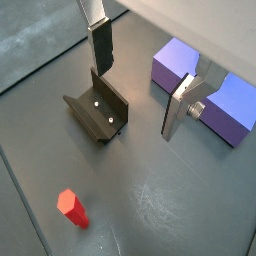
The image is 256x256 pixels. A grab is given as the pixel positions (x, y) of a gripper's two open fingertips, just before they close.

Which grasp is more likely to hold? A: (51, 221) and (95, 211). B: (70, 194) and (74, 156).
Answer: A

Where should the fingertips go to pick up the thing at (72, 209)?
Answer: [[61, 227], [84, 192]]

